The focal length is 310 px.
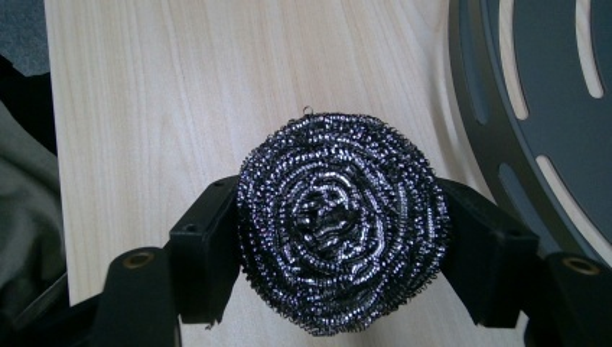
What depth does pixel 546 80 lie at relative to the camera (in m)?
0.170

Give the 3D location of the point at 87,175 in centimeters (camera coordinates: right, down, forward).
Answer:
(-13.0, 0.1, 18.5)

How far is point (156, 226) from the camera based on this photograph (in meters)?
0.177

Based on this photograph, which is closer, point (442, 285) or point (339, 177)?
point (339, 177)

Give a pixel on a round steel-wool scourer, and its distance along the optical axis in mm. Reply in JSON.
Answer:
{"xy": [344, 229], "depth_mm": 70}

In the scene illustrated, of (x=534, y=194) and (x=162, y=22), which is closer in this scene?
(x=534, y=194)

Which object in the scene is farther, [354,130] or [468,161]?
[468,161]

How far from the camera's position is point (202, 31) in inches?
7.67

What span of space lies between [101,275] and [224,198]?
0.470ft

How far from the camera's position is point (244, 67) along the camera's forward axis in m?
0.188

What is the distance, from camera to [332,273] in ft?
0.228

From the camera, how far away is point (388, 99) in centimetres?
17.7

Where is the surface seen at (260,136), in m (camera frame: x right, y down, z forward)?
(-0.026, -0.021, 0.180)

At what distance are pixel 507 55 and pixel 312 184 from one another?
165 mm

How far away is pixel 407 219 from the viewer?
7.1 centimetres

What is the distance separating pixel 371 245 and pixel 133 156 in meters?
0.166

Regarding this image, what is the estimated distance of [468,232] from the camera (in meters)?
0.073

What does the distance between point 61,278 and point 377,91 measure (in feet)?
0.968
